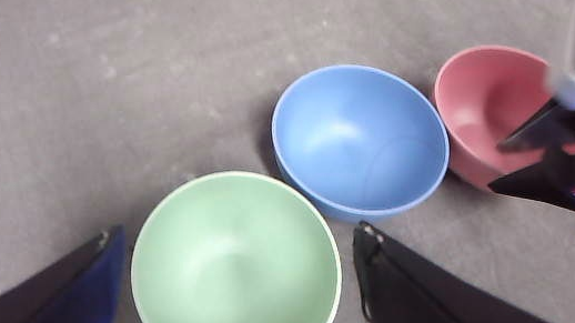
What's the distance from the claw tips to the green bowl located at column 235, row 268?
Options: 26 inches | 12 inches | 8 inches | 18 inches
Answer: 12 inches
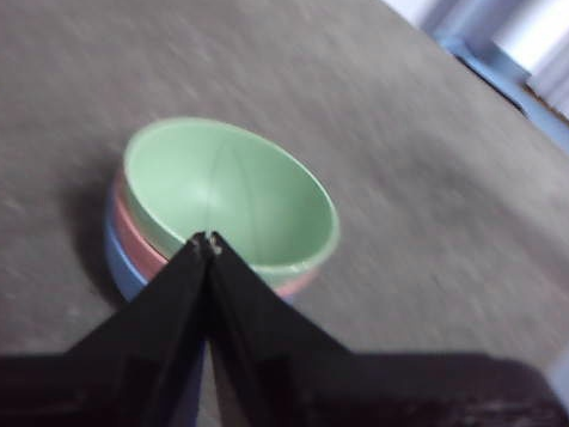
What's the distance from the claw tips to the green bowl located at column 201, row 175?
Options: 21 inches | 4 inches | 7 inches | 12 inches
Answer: 12 inches
